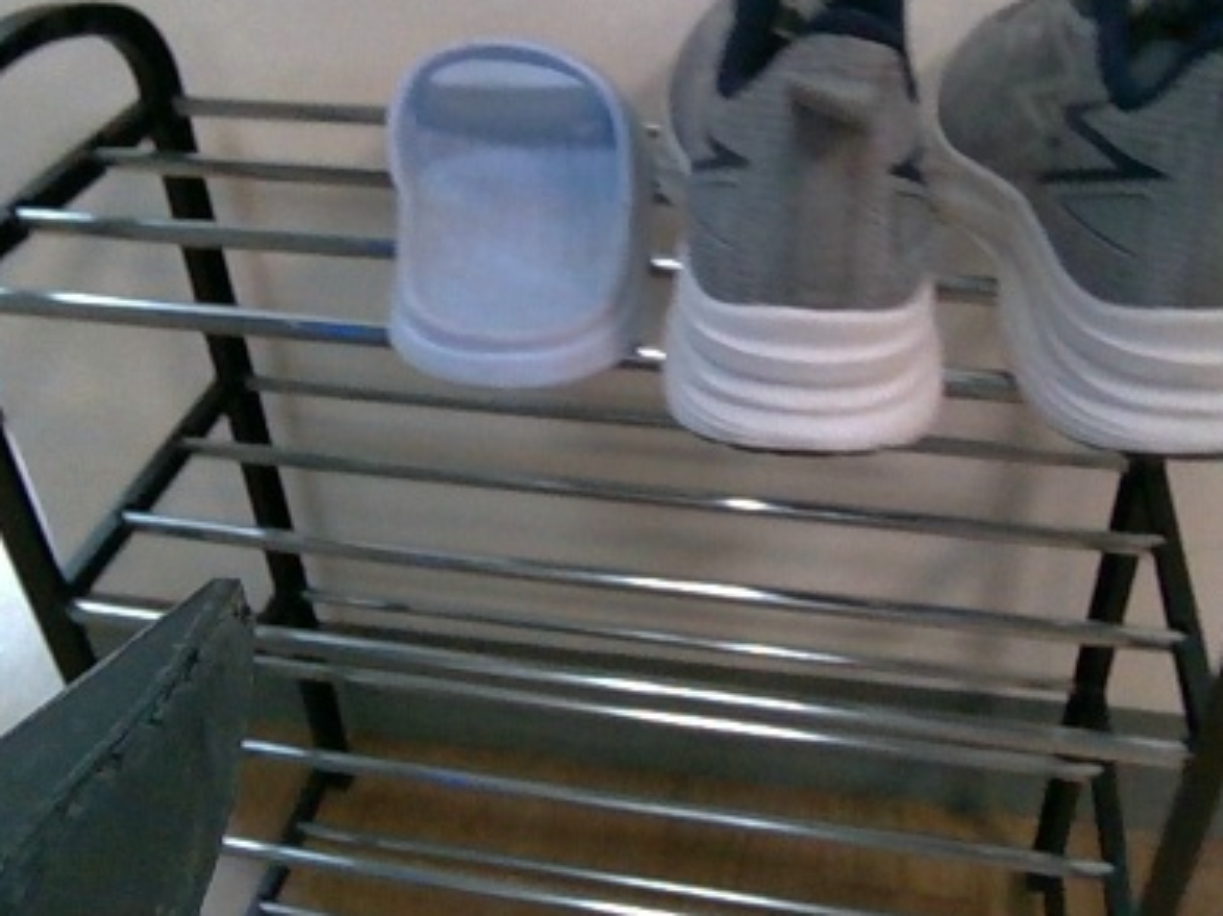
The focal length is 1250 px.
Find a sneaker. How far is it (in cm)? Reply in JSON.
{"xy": [802, 329], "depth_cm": 35.2}
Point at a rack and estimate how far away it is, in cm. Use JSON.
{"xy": [580, 642], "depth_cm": 76.8}
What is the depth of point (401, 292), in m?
0.44
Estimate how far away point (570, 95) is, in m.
0.46
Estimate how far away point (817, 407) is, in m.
0.35
